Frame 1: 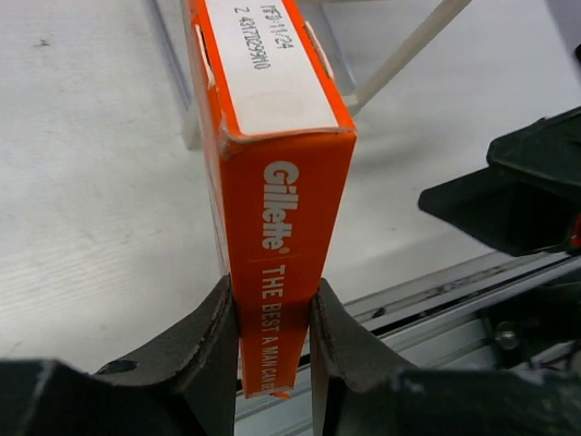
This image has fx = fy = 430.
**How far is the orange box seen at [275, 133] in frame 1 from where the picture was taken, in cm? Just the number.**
7.1

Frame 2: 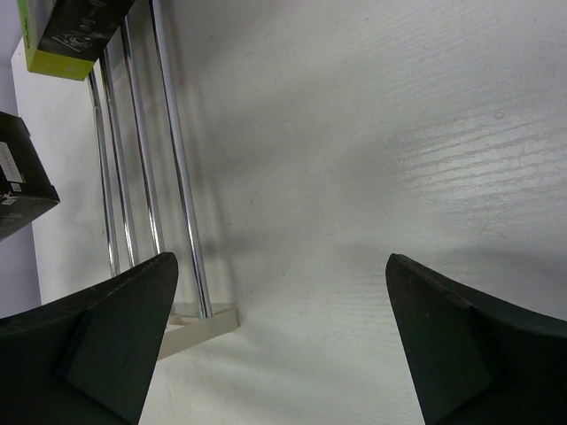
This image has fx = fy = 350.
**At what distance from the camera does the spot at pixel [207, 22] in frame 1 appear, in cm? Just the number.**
8.9

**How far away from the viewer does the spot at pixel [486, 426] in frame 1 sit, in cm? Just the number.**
3.0

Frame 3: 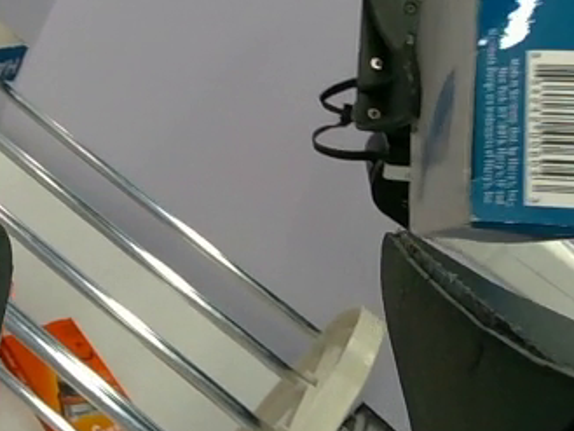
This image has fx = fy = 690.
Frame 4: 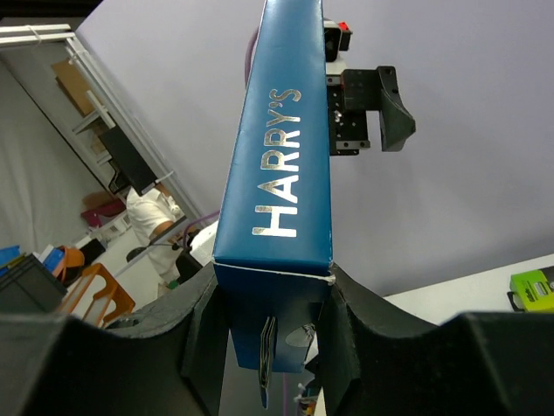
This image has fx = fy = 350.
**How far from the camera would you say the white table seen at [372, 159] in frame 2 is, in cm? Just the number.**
19.3

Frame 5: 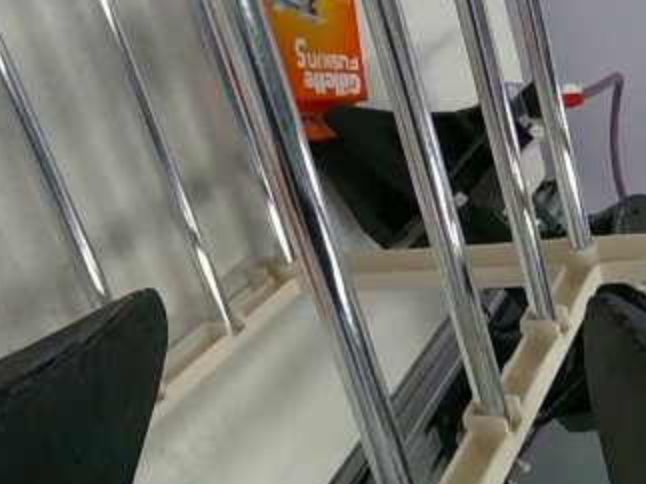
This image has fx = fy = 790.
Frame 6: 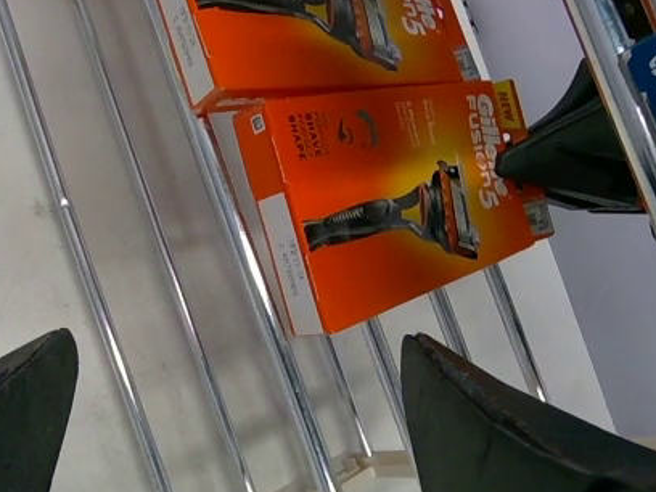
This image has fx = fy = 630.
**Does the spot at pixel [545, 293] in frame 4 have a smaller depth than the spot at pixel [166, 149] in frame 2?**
No

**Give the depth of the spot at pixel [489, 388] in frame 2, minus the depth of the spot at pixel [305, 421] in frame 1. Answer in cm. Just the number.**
-28.7

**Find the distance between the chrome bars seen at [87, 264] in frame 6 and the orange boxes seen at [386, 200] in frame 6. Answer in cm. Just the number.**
22.3

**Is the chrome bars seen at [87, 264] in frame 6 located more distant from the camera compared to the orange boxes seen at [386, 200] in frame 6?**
Yes

